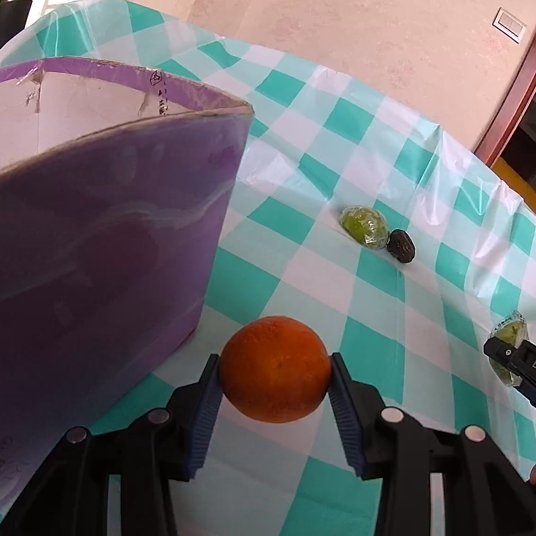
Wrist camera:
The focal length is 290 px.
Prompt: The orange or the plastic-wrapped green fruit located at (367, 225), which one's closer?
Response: the orange

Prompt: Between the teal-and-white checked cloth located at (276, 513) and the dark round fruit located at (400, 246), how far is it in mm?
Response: 283 mm

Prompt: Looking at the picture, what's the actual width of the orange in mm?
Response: 43 mm

